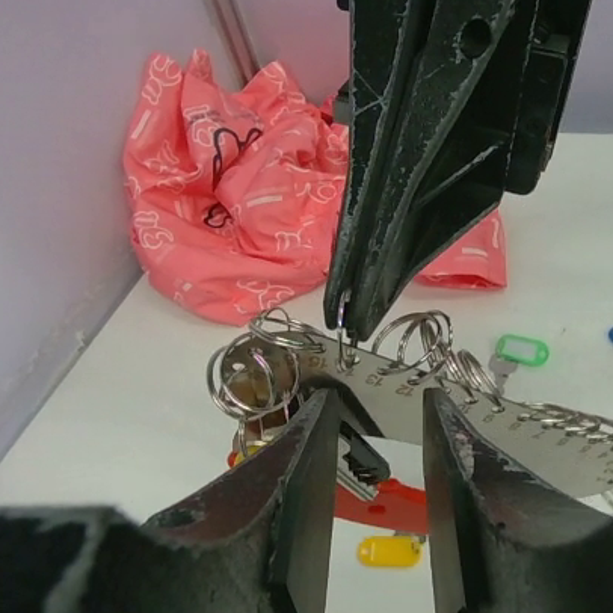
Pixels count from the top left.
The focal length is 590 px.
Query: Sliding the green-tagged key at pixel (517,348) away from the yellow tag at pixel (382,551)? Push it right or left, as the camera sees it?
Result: right
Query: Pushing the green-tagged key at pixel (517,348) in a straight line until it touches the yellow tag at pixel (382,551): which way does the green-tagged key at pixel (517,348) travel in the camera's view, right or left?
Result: left
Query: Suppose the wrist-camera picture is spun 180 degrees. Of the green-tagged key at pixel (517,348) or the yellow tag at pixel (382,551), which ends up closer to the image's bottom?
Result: the green-tagged key
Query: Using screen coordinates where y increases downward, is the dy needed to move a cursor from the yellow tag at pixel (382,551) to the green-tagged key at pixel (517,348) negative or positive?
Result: negative
